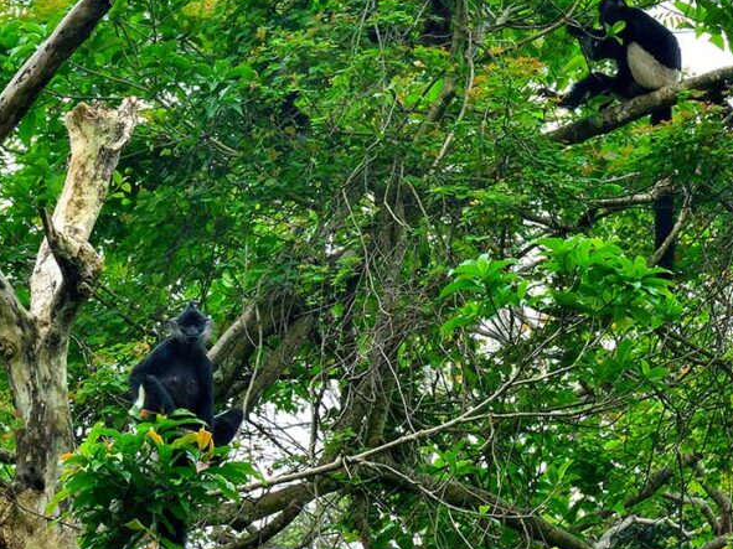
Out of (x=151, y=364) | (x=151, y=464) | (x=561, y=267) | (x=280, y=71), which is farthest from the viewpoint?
(x=280, y=71)

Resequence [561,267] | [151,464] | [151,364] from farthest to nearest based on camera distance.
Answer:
[151,364]
[561,267]
[151,464]

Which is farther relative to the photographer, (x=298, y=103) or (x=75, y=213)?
(x=298, y=103)

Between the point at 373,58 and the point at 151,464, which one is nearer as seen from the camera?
the point at 151,464

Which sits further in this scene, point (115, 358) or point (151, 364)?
point (115, 358)

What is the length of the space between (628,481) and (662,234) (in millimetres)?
1751

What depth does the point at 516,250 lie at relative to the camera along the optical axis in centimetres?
1458

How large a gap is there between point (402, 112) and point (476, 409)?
4321 mm

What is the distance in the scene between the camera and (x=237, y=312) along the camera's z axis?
16485 millimetres

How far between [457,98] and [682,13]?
3423mm

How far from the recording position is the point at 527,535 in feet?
39.4

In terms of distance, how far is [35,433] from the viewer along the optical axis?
11316 millimetres

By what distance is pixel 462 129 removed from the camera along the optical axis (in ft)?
48.5

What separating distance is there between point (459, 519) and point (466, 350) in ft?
5.28

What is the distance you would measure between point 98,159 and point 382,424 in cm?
221

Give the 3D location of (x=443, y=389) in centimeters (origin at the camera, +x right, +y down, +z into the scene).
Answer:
(41, 62, 1394)

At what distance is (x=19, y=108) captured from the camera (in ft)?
34.5

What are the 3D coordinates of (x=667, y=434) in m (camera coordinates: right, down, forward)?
(1.81, 0.96, 15.63)

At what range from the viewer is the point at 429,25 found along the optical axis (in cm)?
1765

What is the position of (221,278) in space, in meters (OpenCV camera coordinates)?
(-0.88, 0.02, 15.95)

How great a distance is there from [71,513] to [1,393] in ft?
22.6

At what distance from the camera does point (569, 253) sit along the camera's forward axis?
33.5 feet

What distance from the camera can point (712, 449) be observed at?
52.8 feet
